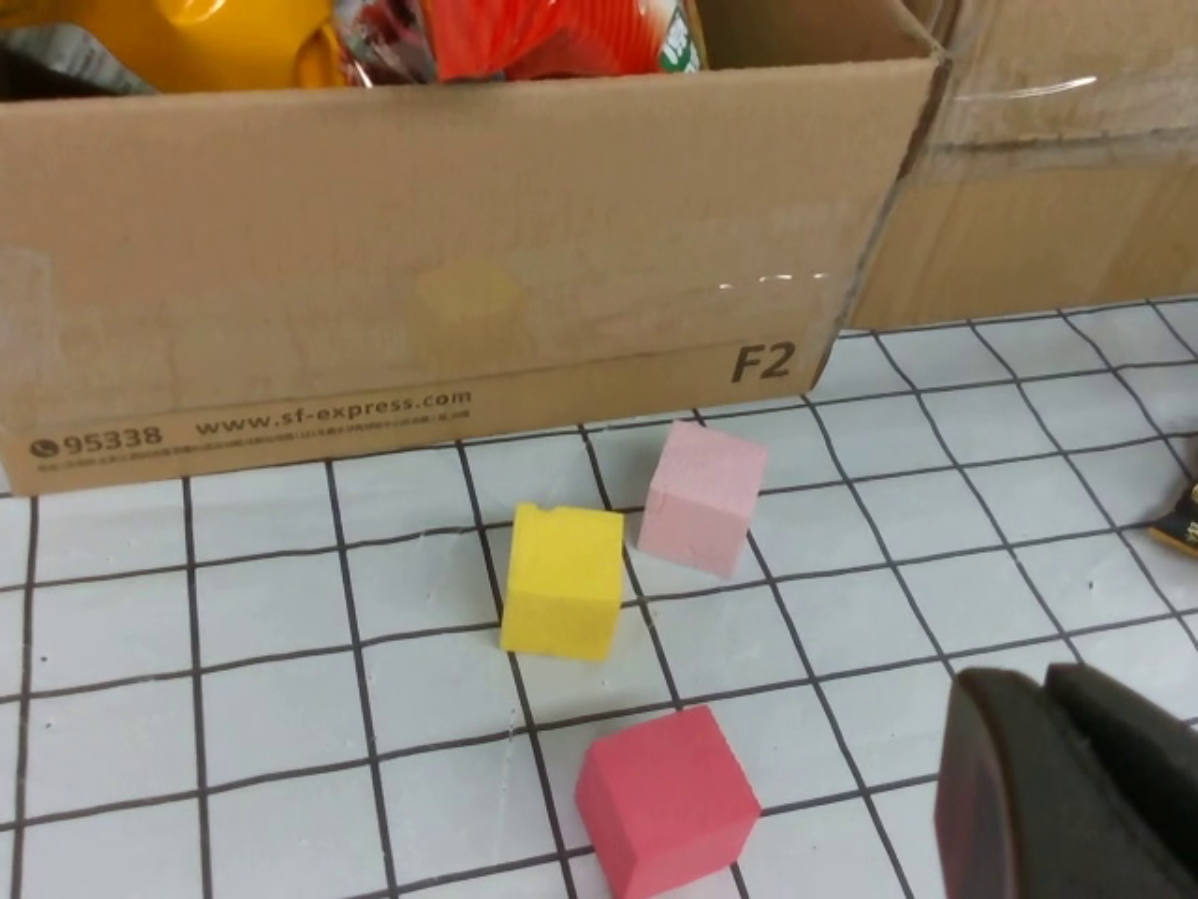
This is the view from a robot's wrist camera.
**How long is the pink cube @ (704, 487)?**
0.051 meters.

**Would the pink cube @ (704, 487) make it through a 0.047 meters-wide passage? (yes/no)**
Yes.

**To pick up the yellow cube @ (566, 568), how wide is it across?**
0.038 meters.

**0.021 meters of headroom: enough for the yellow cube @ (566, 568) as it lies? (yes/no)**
No.

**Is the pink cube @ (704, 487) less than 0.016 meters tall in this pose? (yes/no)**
No.

